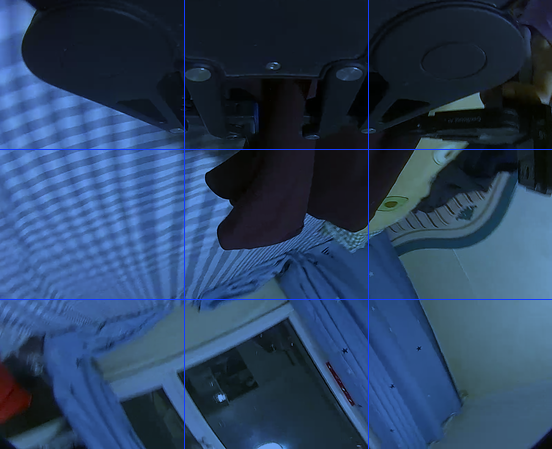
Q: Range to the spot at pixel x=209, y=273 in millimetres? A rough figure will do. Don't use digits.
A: Nine hundred six millimetres.
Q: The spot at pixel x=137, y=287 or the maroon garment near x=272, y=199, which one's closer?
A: The maroon garment near x=272, y=199.
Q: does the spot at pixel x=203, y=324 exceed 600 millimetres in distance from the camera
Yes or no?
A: Yes.
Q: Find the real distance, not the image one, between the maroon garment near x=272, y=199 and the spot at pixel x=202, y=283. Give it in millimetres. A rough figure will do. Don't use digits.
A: Nine hundred twenty-five millimetres.
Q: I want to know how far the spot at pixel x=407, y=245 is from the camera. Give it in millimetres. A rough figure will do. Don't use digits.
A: One thousand six hundred forty-two millimetres.
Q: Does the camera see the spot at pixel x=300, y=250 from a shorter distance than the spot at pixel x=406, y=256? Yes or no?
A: Yes.
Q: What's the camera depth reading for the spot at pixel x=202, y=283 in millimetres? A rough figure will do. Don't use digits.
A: Nine hundred eighty-three millimetres.
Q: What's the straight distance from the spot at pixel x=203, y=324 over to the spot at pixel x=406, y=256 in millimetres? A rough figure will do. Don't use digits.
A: One thousand four hundred twenty-eight millimetres.
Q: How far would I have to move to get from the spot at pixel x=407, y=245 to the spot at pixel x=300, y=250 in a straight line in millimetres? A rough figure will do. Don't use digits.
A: Eight hundred thirty-three millimetres.
